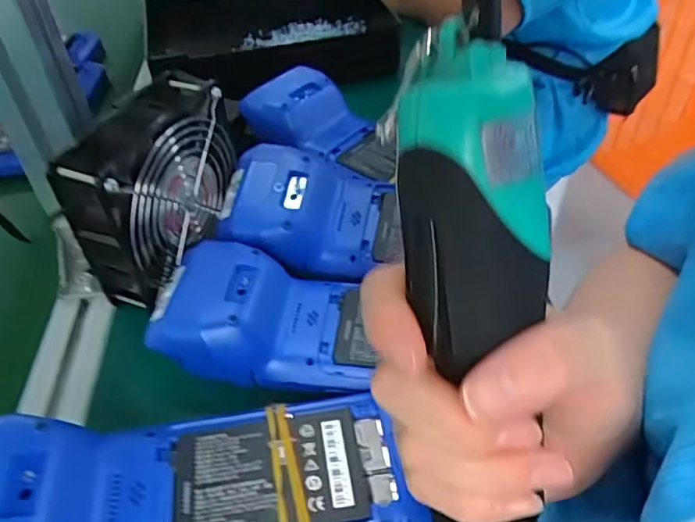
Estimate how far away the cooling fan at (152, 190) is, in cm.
37.6
